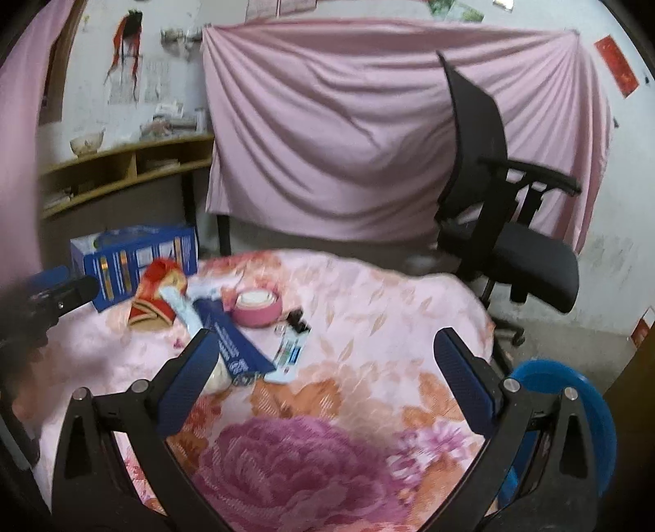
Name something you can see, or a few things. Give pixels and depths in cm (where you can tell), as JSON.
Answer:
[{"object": "blue bucket", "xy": [599, 426]}, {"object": "tabletop", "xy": [368, 310], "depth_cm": 27.0}]

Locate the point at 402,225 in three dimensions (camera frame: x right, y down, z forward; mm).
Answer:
(325, -146, 986)

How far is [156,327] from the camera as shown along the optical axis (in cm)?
21.8

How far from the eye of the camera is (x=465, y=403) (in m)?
0.066

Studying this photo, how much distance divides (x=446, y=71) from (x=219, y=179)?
1.081m

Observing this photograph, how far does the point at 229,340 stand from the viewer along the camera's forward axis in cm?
19.3

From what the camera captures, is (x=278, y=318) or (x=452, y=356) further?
(x=278, y=318)

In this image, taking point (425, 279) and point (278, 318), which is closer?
point (278, 318)

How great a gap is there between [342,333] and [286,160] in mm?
941

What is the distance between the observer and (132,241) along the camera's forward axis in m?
0.257

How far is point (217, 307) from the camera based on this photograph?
0.235 metres

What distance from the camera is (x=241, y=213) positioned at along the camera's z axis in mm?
1194

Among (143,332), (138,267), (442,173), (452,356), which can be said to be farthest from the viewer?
(442,173)

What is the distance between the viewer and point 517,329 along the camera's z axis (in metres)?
0.829

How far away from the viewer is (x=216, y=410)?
15.0cm

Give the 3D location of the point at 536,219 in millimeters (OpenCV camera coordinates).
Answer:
(902, -176, 769)

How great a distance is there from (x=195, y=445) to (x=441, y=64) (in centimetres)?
80.9

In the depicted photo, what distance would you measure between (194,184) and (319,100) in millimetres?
923
